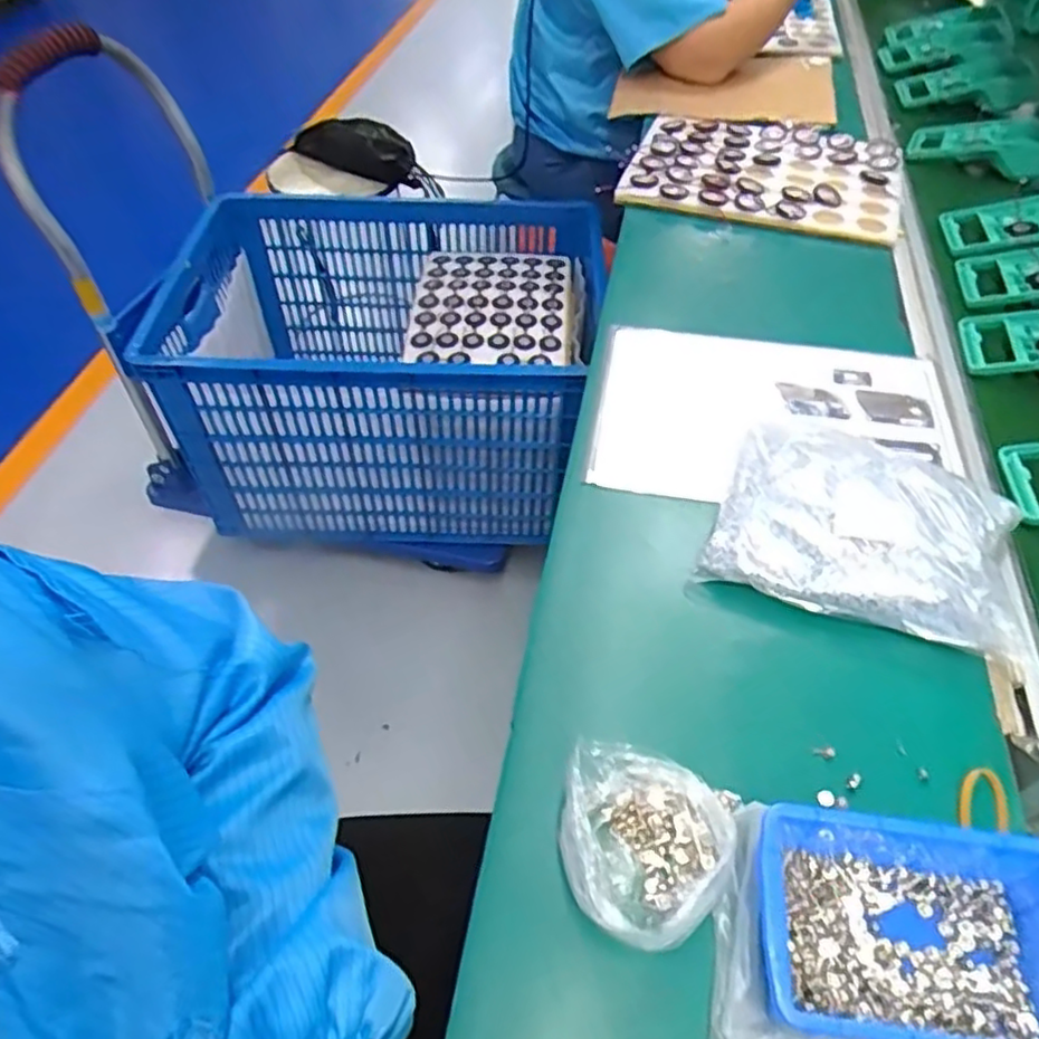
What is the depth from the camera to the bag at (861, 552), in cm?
54.2
